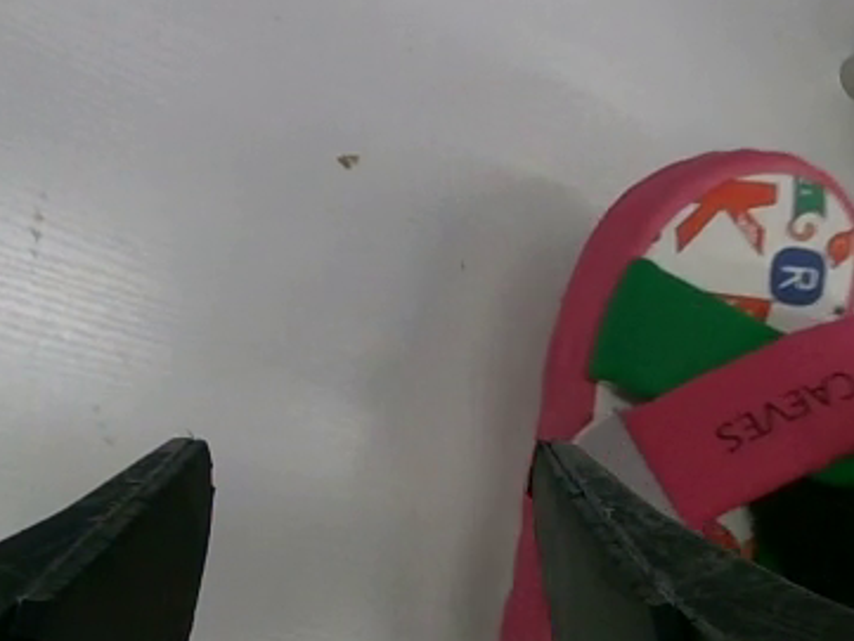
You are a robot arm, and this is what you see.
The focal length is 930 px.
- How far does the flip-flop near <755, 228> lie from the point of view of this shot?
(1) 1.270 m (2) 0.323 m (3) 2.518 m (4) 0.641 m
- 2
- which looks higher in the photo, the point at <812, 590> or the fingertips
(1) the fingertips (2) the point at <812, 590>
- 1
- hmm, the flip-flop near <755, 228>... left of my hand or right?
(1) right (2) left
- 1
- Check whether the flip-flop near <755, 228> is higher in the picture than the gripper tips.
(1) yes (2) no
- 1
